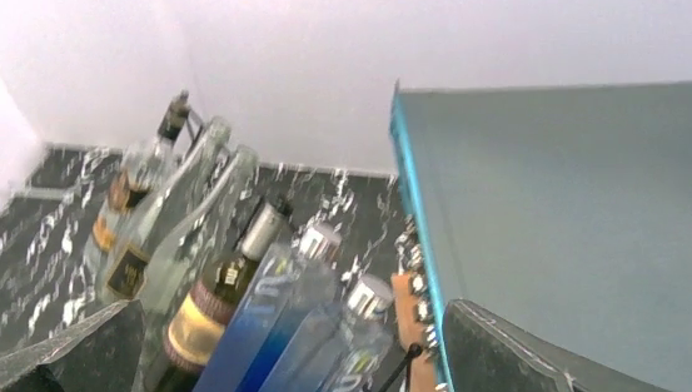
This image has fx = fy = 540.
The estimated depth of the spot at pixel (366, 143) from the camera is 88 centimeters.
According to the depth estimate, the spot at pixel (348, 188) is 89 centimeters from the camera.
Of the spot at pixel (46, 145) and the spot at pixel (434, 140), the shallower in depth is the spot at pixel (434, 140).
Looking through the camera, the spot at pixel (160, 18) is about 80 centimeters away.
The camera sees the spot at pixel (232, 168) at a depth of 62 centimeters.
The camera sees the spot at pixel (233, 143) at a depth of 94 centimeters.
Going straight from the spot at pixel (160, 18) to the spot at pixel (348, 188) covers 39 centimeters.
